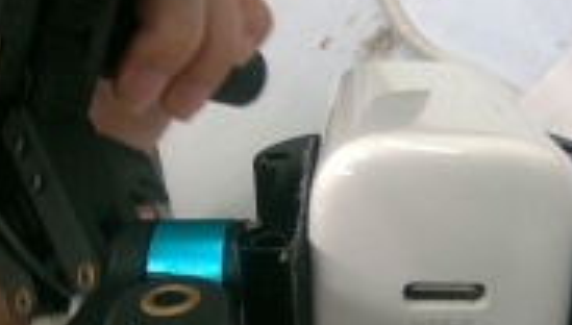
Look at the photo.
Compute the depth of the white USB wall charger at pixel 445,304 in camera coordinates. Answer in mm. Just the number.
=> 85
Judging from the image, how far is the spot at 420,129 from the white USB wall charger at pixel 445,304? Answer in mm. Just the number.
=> 23
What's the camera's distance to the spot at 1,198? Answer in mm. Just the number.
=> 176
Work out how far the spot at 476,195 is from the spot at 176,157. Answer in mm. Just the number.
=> 405
